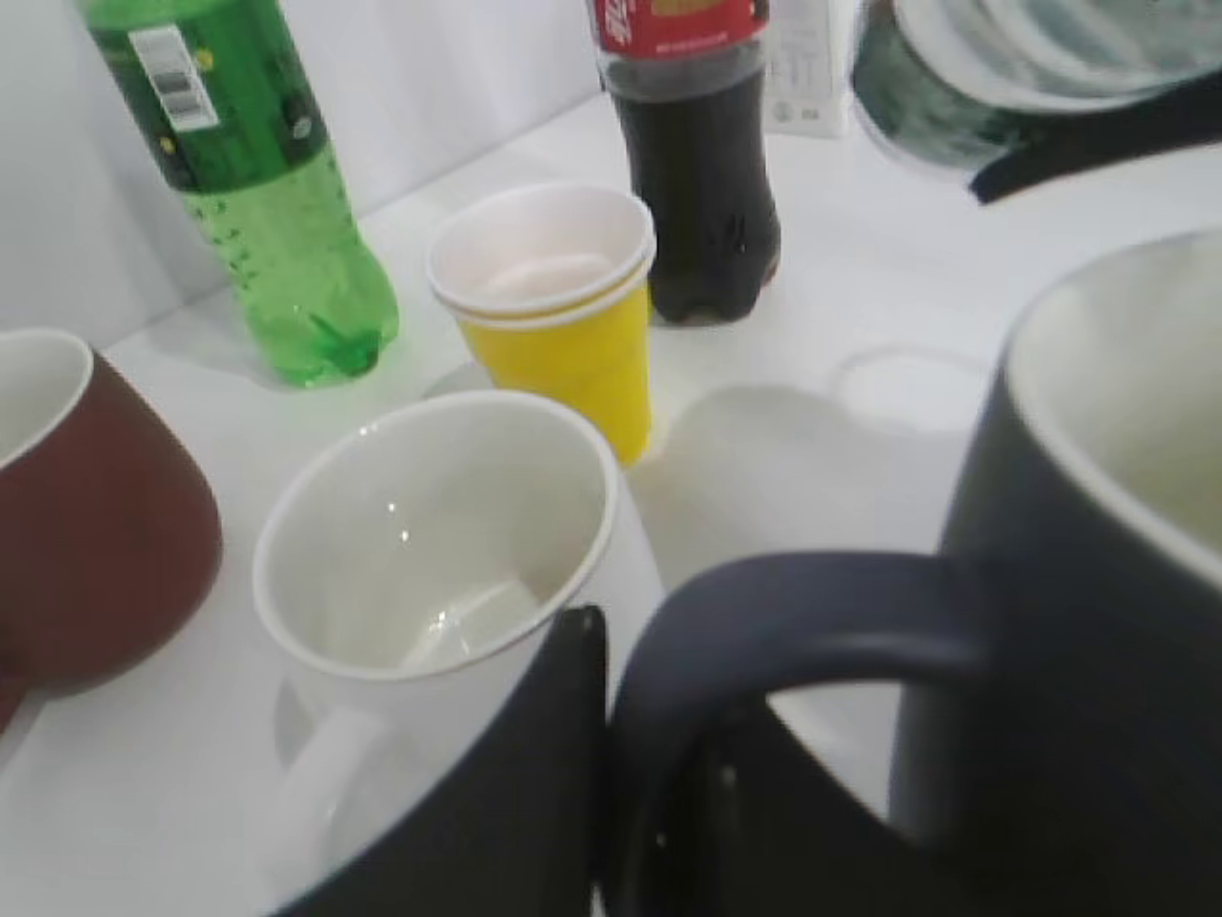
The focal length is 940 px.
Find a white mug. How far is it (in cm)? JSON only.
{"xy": [422, 554], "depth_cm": 24.9}
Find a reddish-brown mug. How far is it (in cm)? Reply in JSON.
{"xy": [107, 507], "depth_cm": 26.8}
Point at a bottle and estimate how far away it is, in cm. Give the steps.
Position in the image: (210, 75)
Endpoints: (185, 205), (325, 134)
Size in pixels = √((325 - 185)² + (205 - 134)²) = 157 px
Physical size ≈ 5.5 cm
Distance = focal length · physical size / size in pixels = 940 · 5.5 / 157 = 32.9 cm
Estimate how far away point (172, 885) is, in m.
0.239
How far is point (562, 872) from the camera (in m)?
0.066
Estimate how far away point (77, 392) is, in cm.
26.4
